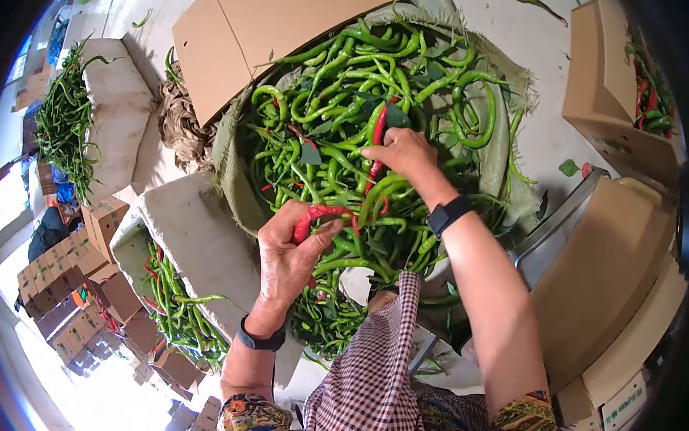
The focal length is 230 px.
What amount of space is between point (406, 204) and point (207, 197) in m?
0.44

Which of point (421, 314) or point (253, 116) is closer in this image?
point (253, 116)

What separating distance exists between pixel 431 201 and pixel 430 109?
0.23 meters

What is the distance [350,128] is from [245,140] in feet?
0.77

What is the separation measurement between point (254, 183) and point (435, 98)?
16.10 inches

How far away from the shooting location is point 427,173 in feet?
0.86

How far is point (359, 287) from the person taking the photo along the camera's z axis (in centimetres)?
59.1

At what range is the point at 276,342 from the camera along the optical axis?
0.28m

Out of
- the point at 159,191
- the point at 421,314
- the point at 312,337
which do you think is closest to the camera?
the point at 159,191

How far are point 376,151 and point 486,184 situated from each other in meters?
0.22

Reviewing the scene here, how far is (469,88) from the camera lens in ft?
1.13

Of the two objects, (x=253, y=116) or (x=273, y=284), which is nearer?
(x=273, y=284)

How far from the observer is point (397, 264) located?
1.506ft

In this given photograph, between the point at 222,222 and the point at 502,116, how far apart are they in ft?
2.06

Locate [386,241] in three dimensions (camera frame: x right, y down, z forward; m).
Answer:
(0.080, 0.048, 0.433)

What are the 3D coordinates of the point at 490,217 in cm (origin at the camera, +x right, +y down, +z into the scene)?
(31.9, 0.3, 44.0)

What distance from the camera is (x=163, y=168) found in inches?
22.97

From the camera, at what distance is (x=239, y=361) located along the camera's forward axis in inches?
9.90

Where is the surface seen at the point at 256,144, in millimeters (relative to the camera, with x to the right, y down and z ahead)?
(-190, -156, 468)

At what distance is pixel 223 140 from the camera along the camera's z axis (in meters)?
0.40

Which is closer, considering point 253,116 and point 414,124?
point 414,124

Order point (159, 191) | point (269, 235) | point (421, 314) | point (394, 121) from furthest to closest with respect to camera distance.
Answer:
point (421, 314) → point (159, 191) → point (394, 121) → point (269, 235)

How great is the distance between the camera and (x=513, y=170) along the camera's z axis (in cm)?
38.4
